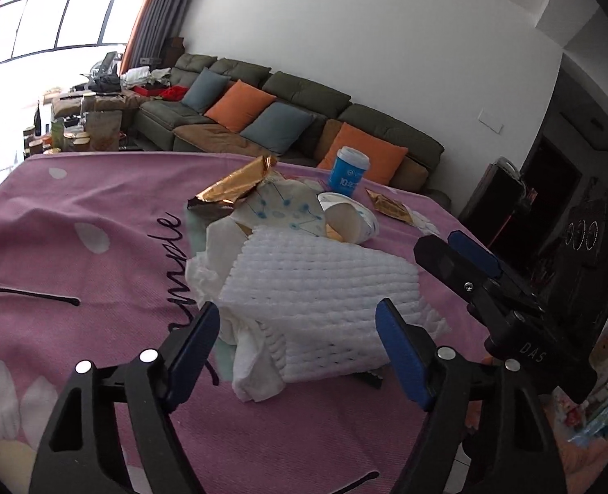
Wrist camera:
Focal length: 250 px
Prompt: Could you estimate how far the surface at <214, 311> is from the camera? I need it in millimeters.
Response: It's roughly 95 mm from the lens.

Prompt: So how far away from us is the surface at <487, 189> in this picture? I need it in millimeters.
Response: 1292 mm or so.

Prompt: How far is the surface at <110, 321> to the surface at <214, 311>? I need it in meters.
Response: Straight line: 0.094 m.

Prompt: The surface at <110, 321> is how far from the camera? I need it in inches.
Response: Approximately 4.8 in.

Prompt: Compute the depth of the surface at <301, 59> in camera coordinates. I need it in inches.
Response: 65.1 in, roughly.

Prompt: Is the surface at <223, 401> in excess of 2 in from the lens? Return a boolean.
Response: True

